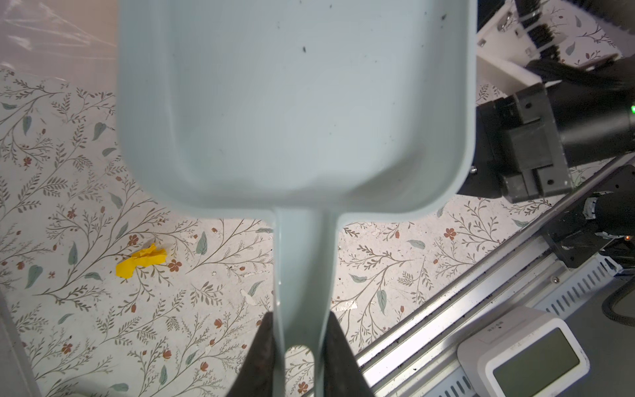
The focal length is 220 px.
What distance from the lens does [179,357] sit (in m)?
0.326

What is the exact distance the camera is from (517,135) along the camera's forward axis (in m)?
0.139

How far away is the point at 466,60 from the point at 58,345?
1.776 feet

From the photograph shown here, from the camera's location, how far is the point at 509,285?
1.157ft

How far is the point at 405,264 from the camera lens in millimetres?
351

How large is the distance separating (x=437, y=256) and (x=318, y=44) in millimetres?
369

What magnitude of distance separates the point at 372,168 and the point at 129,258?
1.254ft

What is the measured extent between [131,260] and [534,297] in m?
0.620

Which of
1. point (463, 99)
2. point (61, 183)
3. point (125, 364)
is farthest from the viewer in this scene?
point (61, 183)

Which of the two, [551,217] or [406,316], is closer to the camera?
[406,316]

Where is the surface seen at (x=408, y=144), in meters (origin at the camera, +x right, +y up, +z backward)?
(0.047, 0.021, -0.095)

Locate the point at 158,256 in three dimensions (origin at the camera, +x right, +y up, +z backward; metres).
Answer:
(-0.209, -0.083, -0.334)

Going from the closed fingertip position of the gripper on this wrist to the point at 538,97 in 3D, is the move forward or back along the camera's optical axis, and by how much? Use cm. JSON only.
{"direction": "forward", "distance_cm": 3.7}

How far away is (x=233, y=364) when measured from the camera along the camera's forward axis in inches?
12.82

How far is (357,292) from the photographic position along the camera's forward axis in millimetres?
343

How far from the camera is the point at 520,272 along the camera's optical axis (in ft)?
1.181

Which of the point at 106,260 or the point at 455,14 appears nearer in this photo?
the point at 455,14

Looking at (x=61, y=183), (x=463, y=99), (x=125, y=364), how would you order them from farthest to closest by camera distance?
1. (x=61, y=183)
2. (x=125, y=364)
3. (x=463, y=99)

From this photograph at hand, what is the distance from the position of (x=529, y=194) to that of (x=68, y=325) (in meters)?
0.554

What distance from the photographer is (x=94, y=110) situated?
38.0 centimetres

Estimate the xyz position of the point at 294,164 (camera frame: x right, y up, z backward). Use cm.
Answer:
(-0.2, 1.3, -9.6)

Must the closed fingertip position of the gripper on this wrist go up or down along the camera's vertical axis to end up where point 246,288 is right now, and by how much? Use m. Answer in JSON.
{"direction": "down", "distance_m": 0.080}

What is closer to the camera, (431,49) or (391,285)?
(431,49)

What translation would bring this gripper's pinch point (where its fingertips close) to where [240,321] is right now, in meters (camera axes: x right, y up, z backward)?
(-0.086, -0.123, -0.240)

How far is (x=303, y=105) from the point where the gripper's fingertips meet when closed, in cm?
8.8

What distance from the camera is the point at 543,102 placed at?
0.130 m

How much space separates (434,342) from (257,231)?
0.314 metres
